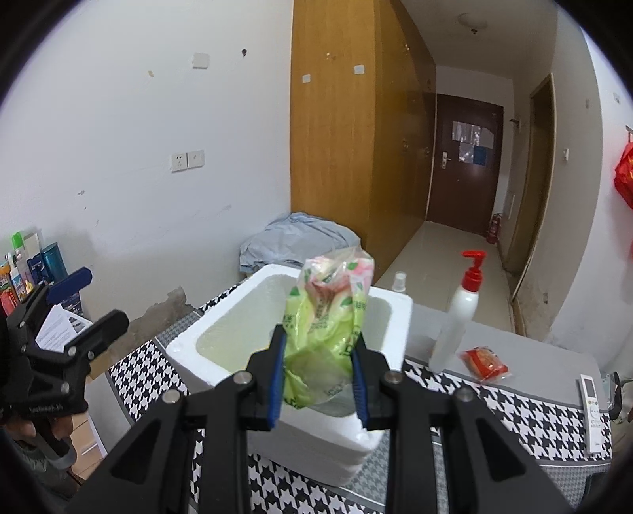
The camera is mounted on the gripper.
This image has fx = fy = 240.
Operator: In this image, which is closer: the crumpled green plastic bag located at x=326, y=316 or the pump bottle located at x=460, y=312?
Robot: crumpled green plastic bag
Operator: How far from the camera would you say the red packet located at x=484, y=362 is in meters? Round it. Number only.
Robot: 0.31
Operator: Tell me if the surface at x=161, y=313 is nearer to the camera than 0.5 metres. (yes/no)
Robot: no
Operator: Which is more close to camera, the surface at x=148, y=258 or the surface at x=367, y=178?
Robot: surface at x=148, y=258
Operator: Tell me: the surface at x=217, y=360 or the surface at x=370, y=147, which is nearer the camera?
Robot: surface at x=217, y=360
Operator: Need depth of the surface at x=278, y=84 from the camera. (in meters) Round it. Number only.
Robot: 1.18
